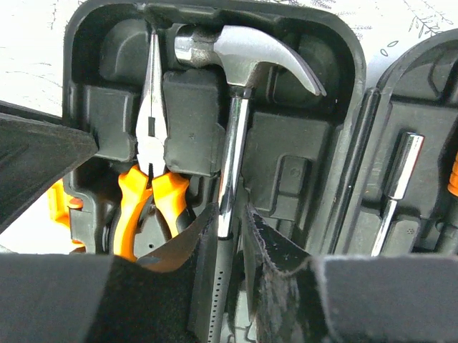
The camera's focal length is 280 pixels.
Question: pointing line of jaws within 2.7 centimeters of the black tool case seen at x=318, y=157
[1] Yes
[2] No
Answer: 2

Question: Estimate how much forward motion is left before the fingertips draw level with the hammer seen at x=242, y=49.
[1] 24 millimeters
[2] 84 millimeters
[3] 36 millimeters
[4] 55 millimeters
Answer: 3

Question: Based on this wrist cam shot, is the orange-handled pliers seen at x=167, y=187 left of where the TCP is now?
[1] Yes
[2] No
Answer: 1

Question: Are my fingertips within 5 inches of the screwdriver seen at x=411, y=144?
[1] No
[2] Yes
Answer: 2

